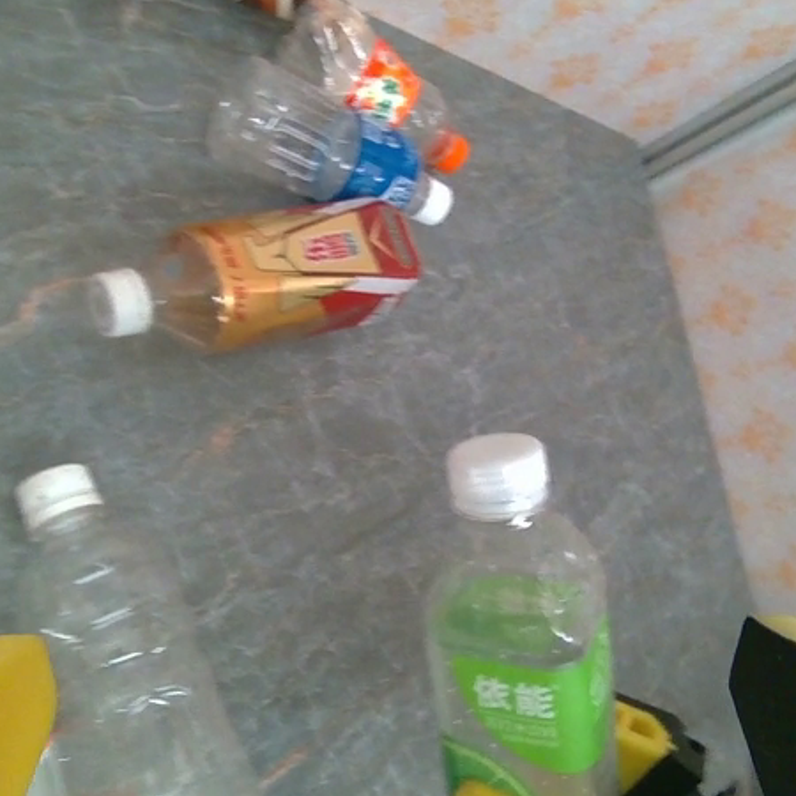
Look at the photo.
- Scanning the photo bottom row first and moving up, which gets encountered earlier, the gold-labelled bottle located at 296,273 or the labelled bottle located at 280,131?
- The gold-labelled bottle.
- Reading the camera's view from left to right, is the gripper reached before the labelled bottle located at 280,131?
- No.
- If you read the image row by row starting at the bottom edge, which of the labelled bottle located at 280,131 or the gold-labelled bottle located at 296,273 comes up first?
- The gold-labelled bottle.
